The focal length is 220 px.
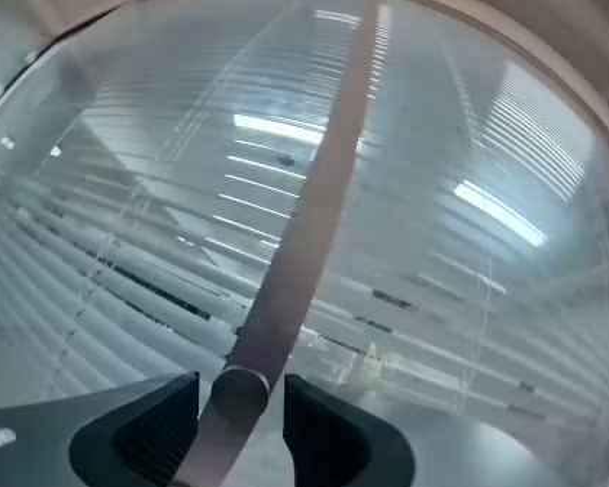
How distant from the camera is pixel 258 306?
0.345ft

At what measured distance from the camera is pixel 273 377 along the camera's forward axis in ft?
0.31

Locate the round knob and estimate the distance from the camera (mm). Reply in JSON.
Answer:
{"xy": [239, 393], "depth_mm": 86}

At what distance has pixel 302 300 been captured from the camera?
0.362 ft

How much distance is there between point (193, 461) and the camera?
7.1cm

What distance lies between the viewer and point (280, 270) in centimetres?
11.3

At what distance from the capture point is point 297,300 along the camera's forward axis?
11.0cm

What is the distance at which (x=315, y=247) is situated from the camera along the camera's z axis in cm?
12.1

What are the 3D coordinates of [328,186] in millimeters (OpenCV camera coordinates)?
(15, -34, 134)

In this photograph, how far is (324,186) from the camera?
5.27 inches

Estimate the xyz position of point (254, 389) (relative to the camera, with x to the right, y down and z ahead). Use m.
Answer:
(-0.021, 0.069, 0.088)
